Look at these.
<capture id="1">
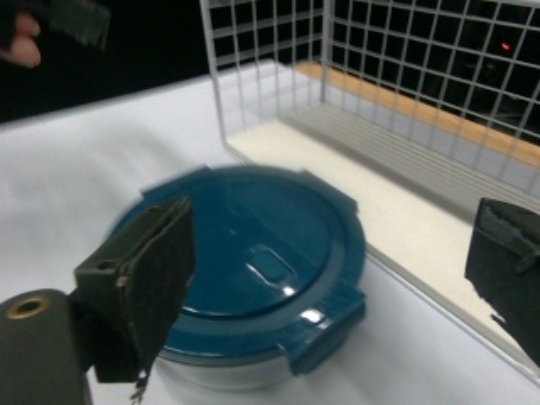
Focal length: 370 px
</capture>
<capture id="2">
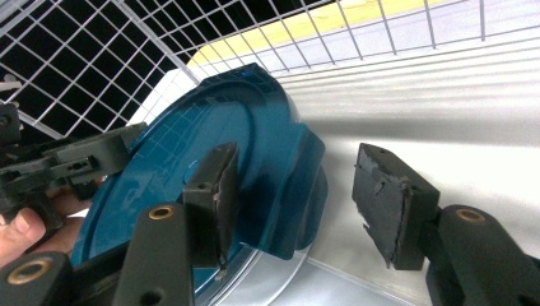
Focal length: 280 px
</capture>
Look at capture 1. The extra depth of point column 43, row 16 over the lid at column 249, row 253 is 3.9 centimeters.
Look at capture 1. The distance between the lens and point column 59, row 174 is 39.4 centimeters.
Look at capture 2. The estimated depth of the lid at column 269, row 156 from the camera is 11.0 centimeters.
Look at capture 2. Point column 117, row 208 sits 16.1 centimeters from the camera.
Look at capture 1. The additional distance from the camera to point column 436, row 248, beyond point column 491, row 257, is 18.4 centimeters.
